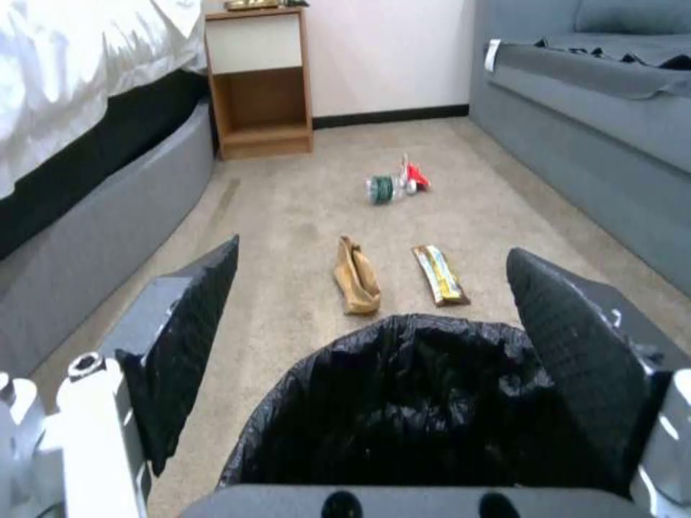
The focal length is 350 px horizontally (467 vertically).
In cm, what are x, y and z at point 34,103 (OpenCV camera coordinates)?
(-51.2, -19.3, 56.9)

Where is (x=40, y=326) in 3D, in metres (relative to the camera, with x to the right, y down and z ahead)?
(-0.587, 0.096, 0.667)

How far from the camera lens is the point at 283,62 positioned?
1425 mm

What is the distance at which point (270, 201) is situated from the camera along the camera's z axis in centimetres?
119.4

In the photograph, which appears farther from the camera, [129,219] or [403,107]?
[403,107]

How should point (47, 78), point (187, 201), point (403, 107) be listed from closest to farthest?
point (47, 78), point (187, 201), point (403, 107)

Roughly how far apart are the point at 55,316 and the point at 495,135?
1576 mm

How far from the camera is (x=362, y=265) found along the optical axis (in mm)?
787

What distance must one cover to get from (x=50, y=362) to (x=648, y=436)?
35.31 inches

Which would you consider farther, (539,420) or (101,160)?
(101,160)

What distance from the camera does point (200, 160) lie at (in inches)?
49.02

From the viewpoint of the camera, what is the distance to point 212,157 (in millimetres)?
1444

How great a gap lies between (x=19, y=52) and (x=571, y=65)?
1.25m

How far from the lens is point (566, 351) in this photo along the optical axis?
3.85 inches

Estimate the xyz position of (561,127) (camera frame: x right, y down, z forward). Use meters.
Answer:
(0.652, -0.299, 1.052)

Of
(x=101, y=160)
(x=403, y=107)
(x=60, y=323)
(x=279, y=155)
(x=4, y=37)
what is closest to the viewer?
(x=4, y=37)

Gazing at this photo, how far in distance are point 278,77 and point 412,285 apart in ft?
3.99

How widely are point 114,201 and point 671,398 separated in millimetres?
996

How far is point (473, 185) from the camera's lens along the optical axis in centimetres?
120.3

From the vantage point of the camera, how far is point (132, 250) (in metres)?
0.90

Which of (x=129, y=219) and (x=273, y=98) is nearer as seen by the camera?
(x=129, y=219)

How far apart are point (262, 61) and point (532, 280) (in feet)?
4.91

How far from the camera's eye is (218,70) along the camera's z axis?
1.42m
